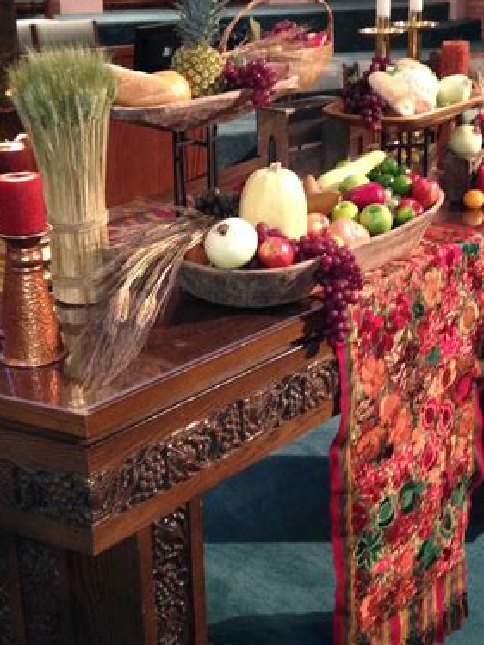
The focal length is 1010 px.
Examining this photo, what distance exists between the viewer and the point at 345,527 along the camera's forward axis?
1620mm

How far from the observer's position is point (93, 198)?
1.31 meters

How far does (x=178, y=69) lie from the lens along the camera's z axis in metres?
1.56

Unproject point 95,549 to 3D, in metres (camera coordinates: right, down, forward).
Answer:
(-0.17, 0.26, 1.17)

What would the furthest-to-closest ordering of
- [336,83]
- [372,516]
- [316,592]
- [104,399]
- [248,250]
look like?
[336,83]
[316,592]
[372,516]
[248,250]
[104,399]

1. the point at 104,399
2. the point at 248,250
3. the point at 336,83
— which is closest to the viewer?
the point at 104,399

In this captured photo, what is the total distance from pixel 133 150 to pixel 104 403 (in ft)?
10.2

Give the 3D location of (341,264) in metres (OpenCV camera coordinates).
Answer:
(0.14, -0.08, 1.37)

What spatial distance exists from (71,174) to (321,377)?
1.52 feet

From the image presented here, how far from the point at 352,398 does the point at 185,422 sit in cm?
35

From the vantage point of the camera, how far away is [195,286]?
1433 mm

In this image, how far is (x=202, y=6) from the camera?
5.17 feet

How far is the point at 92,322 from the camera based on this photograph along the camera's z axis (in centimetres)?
130

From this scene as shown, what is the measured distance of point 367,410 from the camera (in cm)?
156

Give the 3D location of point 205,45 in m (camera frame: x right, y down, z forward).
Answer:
(-0.06, -0.44, 1.57)

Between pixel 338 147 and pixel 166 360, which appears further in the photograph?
pixel 338 147

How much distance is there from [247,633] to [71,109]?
1231 mm

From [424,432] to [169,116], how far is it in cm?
71

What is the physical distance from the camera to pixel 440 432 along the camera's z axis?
70.9 inches

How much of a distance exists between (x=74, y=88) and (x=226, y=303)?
0.38 meters

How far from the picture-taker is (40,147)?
1.27m

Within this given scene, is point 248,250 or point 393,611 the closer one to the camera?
point 248,250
